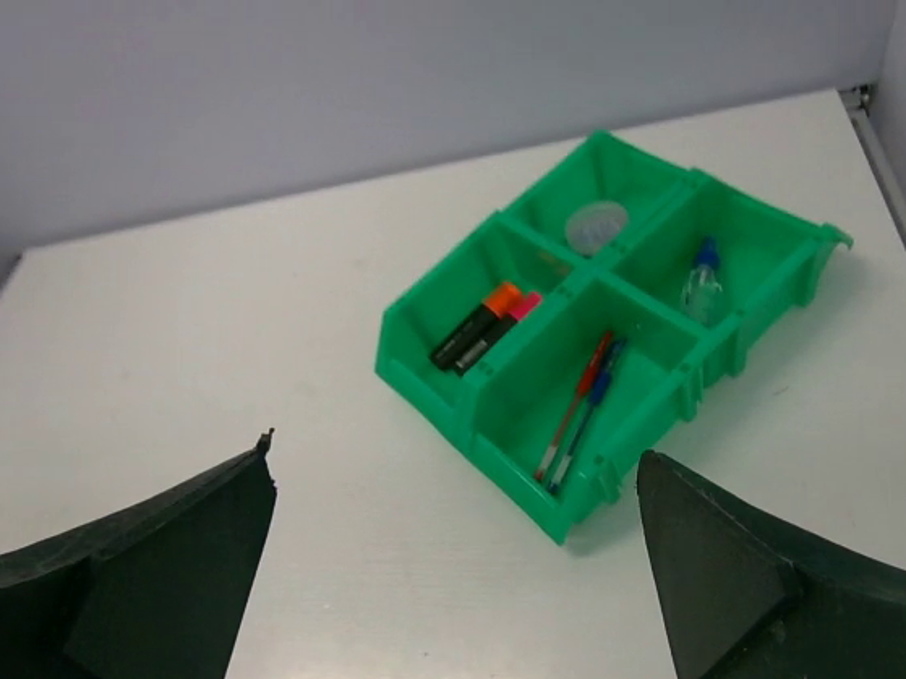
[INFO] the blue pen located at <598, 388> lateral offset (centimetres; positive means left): -10
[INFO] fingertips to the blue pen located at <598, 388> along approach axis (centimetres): 26
